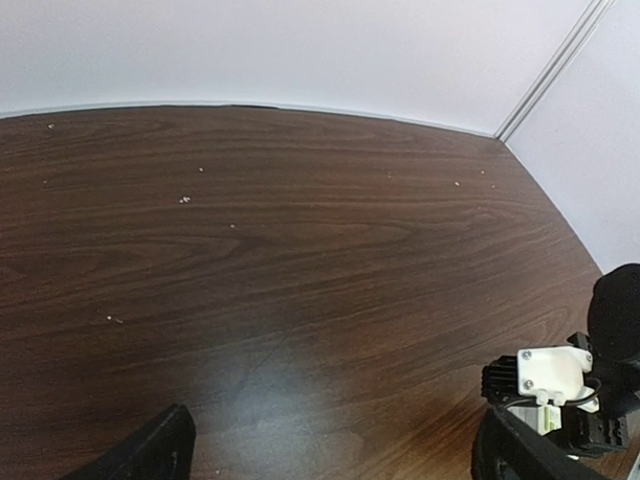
Tell me the distance from the camera to the spot at (x=629, y=301). Use inches. Tell me briefly.
Answer: Roughly 5.2 inches from the viewpoint.
Would you say the spot at (x=363, y=251) or the spot at (x=374, y=201) is farther from the camera? Answer in a sentence.
Answer: The spot at (x=374, y=201) lies farther out.
How far off is the spot at (x=200, y=364) from the spot at (x=363, y=251) (inches)? Tell me briefly.
Answer: approx 8.0 inches
How far is the spot at (x=200, y=364) from where the picture was taken (inches)? Tell me briefly.
Answer: Roughly 9.5 inches from the viewpoint.
Where along the depth axis is the spot at (x=197, y=424), counting from the camera (inches)? Tell me briefly.
Answer: Estimated at 8.4 inches.
How far away does the spot at (x=315, y=168) sit from the point where this was shot (inches)? Tell me briefly.
Answer: Around 16.9 inches.
What's the straight distance from the spot at (x=315, y=168) over to the spot at (x=358, y=178) (inches)? Answer in a sentence.
Answer: It comes to 2.3 inches.
